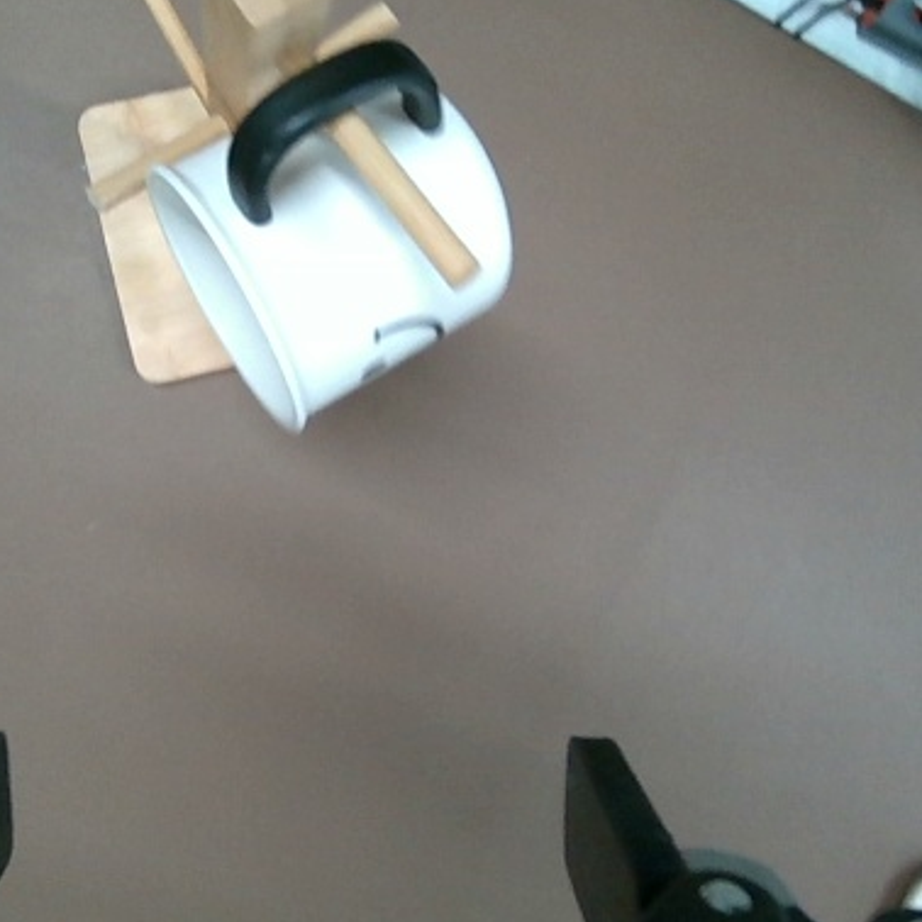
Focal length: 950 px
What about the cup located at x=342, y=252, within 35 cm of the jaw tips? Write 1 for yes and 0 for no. 1
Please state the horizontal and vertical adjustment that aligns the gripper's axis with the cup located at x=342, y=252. right 0.9 cm, up 10.3 cm
